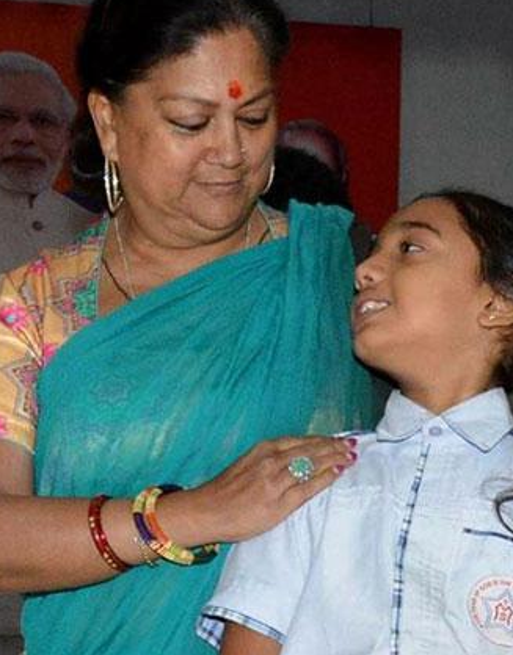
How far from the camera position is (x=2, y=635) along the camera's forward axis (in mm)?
5497

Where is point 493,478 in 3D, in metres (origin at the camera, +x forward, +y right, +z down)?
(2.15, 0.25, 0.16)

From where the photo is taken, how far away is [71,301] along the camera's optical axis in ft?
8.03

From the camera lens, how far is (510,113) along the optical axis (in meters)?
5.70

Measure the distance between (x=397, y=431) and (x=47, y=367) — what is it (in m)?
0.43

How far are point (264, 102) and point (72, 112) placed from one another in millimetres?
3259

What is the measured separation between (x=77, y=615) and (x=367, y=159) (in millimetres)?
3390

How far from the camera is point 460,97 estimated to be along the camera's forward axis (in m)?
5.69

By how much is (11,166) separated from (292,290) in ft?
10.7

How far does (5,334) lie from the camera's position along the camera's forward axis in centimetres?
241

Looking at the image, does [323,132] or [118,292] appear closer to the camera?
[118,292]

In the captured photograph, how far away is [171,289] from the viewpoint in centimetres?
242

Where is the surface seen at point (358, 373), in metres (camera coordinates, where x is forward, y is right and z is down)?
(2.40, 0.12, 0.05)

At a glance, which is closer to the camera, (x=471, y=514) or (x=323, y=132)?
(x=471, y=514)

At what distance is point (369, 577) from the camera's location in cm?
212

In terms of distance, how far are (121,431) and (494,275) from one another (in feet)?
1.49

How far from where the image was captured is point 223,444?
233cm

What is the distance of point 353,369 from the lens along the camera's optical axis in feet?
7.85

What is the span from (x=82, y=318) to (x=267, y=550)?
1.35 ft

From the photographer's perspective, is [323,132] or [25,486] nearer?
[25,486]

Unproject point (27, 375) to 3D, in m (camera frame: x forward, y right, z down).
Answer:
(2.39, -0.26, 0.05)
